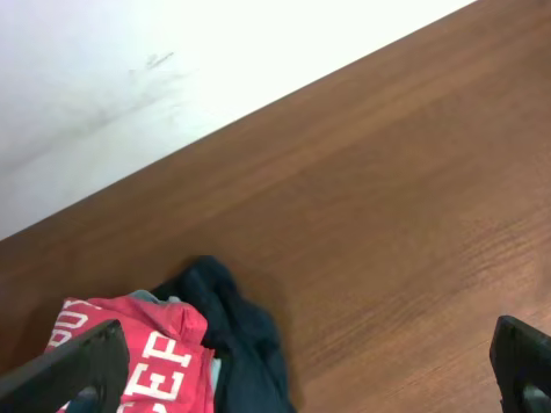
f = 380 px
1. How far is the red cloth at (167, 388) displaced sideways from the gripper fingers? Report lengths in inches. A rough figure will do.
6 to the left
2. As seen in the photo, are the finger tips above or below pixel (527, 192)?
below
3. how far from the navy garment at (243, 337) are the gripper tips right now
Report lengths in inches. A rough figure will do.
16
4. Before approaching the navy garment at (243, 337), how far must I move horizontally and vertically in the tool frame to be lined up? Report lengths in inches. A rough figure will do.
3 to the left, 11 down
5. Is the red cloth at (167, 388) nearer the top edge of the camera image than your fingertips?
no
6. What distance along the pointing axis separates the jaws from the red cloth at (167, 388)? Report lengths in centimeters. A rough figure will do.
20
